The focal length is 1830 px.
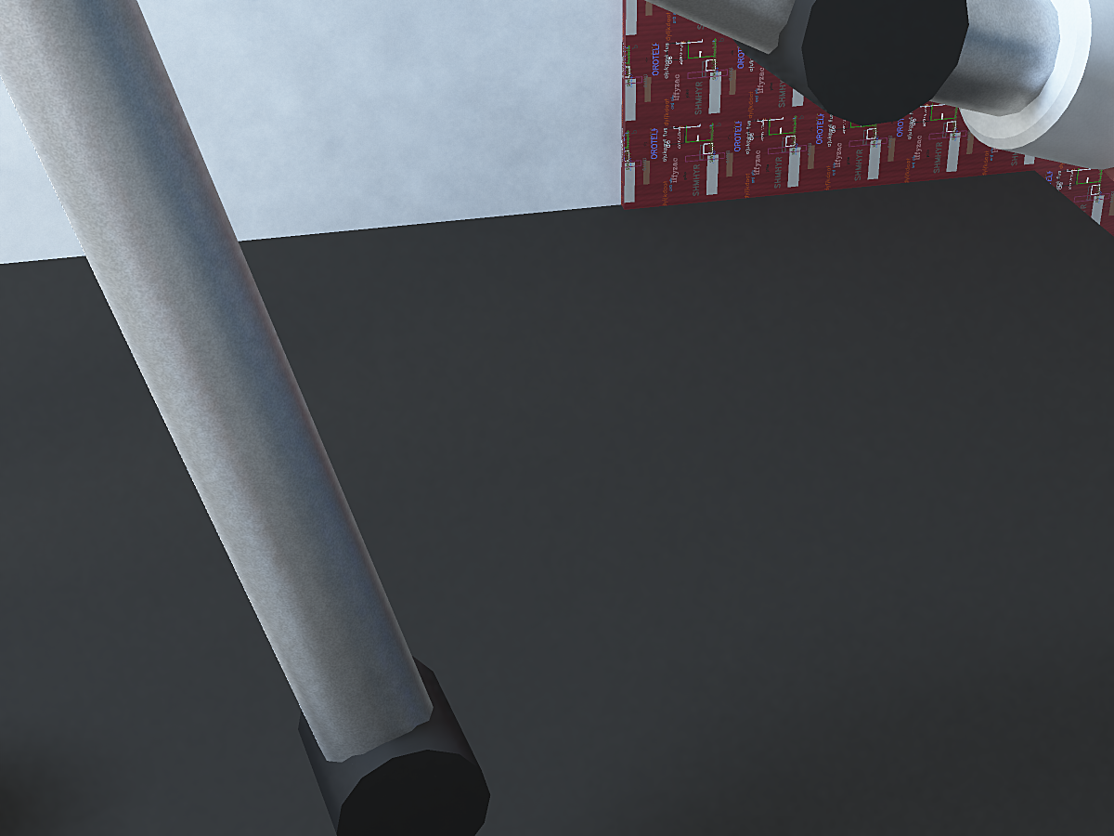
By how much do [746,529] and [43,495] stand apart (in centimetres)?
39.4

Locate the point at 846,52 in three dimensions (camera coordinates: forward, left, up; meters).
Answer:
(0.529, -0.084, 0.106)

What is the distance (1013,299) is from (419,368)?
1.329ft

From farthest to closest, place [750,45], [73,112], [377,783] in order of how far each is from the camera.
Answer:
[377,783] > [750,45] > [73,112]

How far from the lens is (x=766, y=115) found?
4.464 ft

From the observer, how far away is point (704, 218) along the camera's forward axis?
1.36 m

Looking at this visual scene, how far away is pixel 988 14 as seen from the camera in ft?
1.83

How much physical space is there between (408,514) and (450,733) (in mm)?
382

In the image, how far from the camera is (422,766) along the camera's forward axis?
2.025ft

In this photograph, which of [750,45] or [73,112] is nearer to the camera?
[73,112]

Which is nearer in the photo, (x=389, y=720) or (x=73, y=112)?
(x=73, y=112)

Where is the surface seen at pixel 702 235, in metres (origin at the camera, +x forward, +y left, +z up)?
(1.330, -0.106, 0.133)

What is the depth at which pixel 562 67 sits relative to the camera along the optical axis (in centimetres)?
131.9

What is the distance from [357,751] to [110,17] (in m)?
0.26

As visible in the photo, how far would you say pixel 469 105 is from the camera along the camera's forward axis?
4.323 ft

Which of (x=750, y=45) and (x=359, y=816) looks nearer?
(x=750, y=45)

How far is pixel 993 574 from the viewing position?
0.95 meters

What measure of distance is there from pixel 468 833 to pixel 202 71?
0.77m

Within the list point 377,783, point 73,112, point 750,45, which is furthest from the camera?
point 377,783

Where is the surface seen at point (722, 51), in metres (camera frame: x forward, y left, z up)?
(1.329, -0.120, 0.266)

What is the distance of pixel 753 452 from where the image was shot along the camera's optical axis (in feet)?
3.48

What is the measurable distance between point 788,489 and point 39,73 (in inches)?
24.45

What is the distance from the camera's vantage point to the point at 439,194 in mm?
1346
